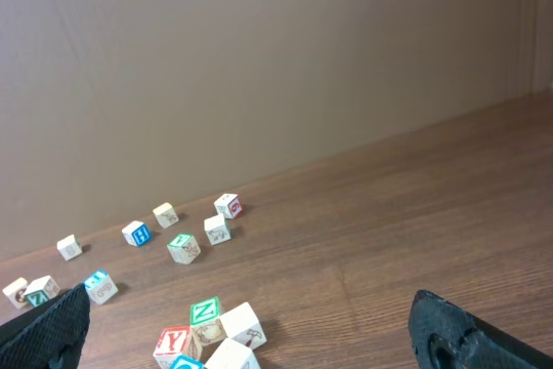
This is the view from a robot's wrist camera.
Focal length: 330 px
To line up with the blue-print cube located at (x=101, y=288), the gripper must shift left.
The up/down move of the end effector in its own frame that lines it up with the pale wooden cube located at (x=176, y=343) is 18.8 cm down.
Along where the gripper points, the separation between its tips and the blue-print cube located at (x=101, y=288) is 27.0 cm.
The gripper's remaining advance to be level with the pale wooden cube located at (x=176, y=343) is 14.3 cm.
